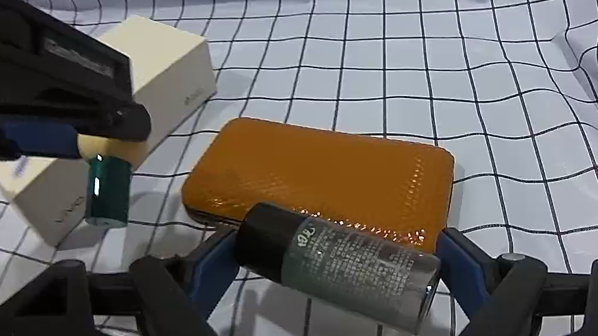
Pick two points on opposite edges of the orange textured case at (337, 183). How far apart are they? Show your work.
Physical size ≈ 15.1 cm
Opposite edges: (195, 166), (449, 198)
Size in the image = √((449 − 195)² + (198 − 166)²) = 256 px
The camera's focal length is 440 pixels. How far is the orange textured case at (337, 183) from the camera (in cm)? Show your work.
Depth = focal length × physical size ÷ size in the image = 440 × 15.1 ÷ 256 = 26.0 cm
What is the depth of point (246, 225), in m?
0.135
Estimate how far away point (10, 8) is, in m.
0.085
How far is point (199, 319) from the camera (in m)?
0.065
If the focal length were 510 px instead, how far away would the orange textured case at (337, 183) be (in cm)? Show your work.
Depth = focal length × physical size ÷ size in the image = 510 × 15.1 ÷ 256 = 30.1 cm
